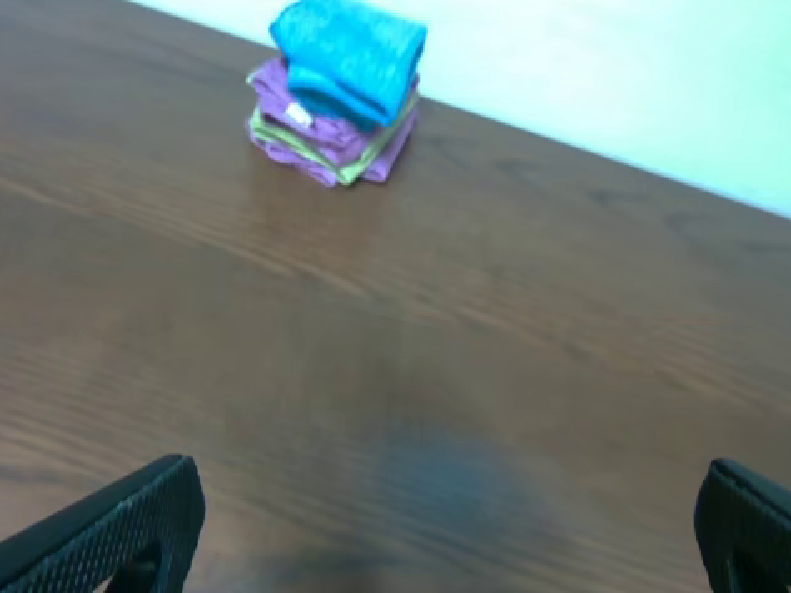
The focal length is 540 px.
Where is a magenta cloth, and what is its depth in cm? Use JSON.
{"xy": [335, 137], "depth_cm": 45.6}
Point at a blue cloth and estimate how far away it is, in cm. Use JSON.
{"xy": [350, 45], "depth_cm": 46.3}
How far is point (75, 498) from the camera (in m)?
0.273
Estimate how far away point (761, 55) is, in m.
0.599
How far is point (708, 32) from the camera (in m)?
0.591
